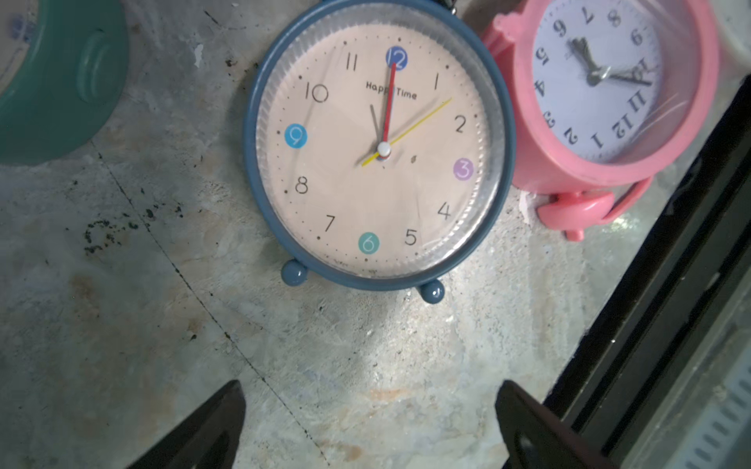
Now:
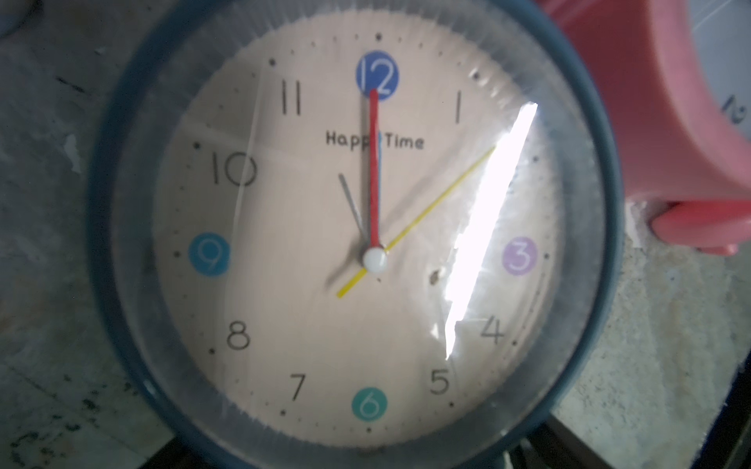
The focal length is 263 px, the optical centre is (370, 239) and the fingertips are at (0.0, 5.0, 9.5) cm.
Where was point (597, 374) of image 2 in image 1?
[487, 305]
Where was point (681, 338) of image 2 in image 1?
[548, 297]
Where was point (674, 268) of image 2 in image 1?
[549, 245]
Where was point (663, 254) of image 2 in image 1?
[543, 233]
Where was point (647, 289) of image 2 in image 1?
[530, 254]
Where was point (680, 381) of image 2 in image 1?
[543, 329]
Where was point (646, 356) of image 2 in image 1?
[523, 303]
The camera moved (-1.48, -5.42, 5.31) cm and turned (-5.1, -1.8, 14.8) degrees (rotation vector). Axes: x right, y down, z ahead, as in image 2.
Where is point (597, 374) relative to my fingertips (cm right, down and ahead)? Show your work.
Same point in image 1: (487, 305)
Lens distortion: small
Corrected for the turn = (487, 305) rotated by (5.1, 1.8, -14.8) degrees = (505, 249)
Disparity in y = 249 - 374 = -125 px
Pixels from centre = 249 - 239 = 10 px
Depth = (focal length * move down - pixels from centre * move ahead) / disparity = (263 * (-5.42) - 10 * 5.31) / (-125) = (-1425.46 - 53.1) / (-125) = -1478.56 / (-125) = 11.8 cm
Right of the camera ≈ 10.2 cm
Down from the camera ≈ 5.7 cm
From the fingertips = (right, down, depth) - fingertips = (10.2, 5.7, 11.8) - (0.0, 5.0, 9.5) = (10.2, 0.7, 2.3) cm
Between the fingers? no
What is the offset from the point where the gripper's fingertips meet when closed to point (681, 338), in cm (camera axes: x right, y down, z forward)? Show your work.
Same point in image 1: (548, 297)
Lens distortion: small
Corrected for the turn = (548, 297) rotated by (5.1, 1.8, -14.8) degrees = (565, 225)
Disparity in x = 565 - 681 = -116 px
Pixels from centre = 565 - 370 = 195 px
Depth = (focal length * move right - pixels from centre * move ahead) / disparity = (263 * (-1.48) - 195 * 5.31) / (-116) = (-389.24 - 1035.45) / (-116) = -1424.69 / (-116) = 12.3 cm
Right of the camera ≈ 14.6 cm
Down from the camera ≈ 4.3 cm
From the fingertips = (right, down, depth) - fingertips = (14.6, 4.3, 12.3) - (0.0, 5.0, 9.5) = (14.6, -0.7, 2.8) cm
Between the fingers? no
